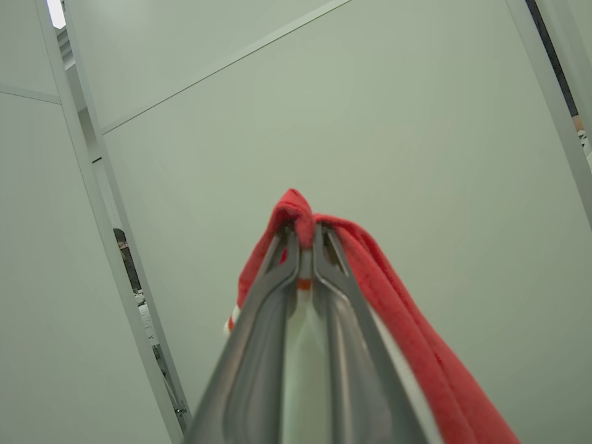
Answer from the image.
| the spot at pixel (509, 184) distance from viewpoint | 21 in |
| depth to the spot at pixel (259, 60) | 26 in |
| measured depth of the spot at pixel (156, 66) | 30 in |
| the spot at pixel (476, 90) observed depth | 21 in |
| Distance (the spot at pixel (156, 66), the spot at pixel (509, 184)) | 33 in |
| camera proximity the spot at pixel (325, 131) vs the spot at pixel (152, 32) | the spot at pixel (325, 131) |
